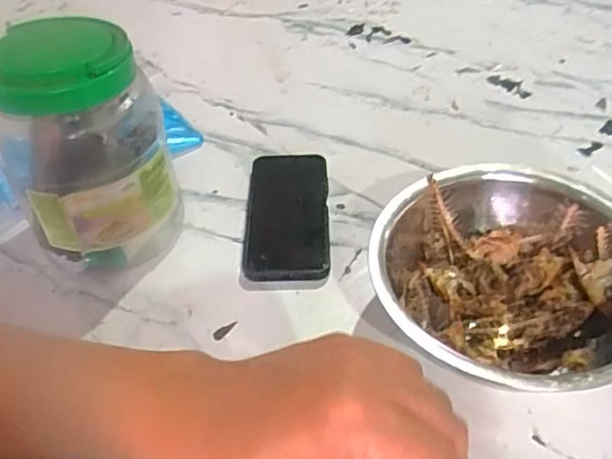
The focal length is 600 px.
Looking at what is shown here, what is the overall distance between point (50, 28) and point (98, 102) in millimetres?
93

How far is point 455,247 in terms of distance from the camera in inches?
20.77

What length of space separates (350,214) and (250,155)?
0.480 feet

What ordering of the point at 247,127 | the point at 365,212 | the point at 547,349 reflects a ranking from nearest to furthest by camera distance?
the point at 547,349
the point at 365,212
the point at 247,127

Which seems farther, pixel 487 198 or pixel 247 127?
pixel 247 127

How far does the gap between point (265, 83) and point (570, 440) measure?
540 mm

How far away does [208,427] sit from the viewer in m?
0.223

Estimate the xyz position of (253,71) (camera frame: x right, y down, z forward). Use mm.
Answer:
(-71, -212, 796)

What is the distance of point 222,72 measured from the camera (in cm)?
79.6

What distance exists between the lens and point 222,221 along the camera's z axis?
23.56 inches

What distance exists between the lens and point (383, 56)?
815mm

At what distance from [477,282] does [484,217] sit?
0.072m

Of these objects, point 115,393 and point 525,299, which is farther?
point 525,299

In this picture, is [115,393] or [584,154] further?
[584,154]

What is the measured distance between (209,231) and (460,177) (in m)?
0.245

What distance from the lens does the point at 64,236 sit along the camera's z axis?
50.0cm

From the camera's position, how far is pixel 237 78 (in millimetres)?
785

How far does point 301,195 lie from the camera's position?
0.594 metres

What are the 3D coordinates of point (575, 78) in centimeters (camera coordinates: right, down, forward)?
(33.5, -18.8, 75.3)

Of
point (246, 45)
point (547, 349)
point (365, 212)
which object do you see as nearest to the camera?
point (547, 349)

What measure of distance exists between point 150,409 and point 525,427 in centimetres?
30.4

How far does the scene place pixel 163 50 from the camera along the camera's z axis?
2.766 ft

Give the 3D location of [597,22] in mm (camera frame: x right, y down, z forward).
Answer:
(414, -295, 858)
